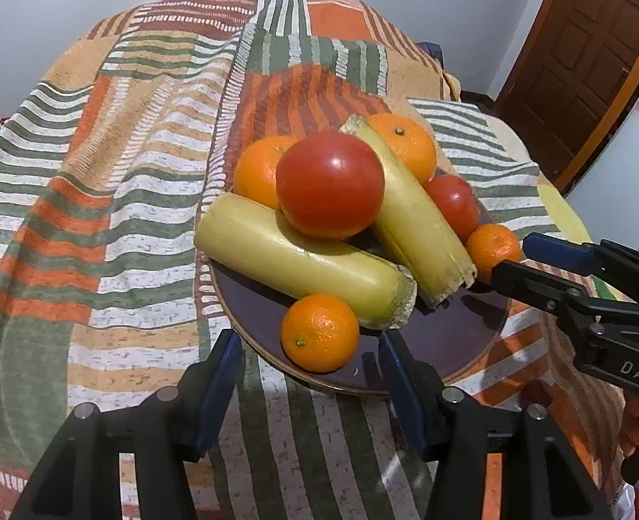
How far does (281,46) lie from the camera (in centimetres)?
33.5

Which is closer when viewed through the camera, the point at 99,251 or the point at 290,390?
the point at 290,390

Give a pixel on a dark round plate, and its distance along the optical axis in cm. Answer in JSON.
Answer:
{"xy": [452, 340], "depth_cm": 15.2}

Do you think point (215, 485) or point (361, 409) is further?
point (361, 409)

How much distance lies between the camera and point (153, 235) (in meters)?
0.172

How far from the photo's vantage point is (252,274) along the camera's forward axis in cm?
14.6

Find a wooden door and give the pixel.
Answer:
[605, 49]

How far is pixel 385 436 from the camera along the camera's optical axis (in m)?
0.128

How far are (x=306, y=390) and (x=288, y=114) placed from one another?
238mm

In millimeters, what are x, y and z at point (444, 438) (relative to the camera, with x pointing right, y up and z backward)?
(32, -46, -63)

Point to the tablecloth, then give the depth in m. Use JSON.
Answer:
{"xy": [81, 237], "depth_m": 0.167}

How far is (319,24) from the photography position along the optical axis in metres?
0.388

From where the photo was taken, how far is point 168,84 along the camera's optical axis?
10.82 inches

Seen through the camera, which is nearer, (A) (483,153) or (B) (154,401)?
(B) (154,401)

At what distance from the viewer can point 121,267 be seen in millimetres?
159

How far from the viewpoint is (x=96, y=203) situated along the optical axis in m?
0.185

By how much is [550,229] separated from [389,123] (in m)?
0.214

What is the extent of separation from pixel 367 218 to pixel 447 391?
7.7cm

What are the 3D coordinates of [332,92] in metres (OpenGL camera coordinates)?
(0.016, 0.191, -0.307)

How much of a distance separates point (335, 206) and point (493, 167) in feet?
0.829
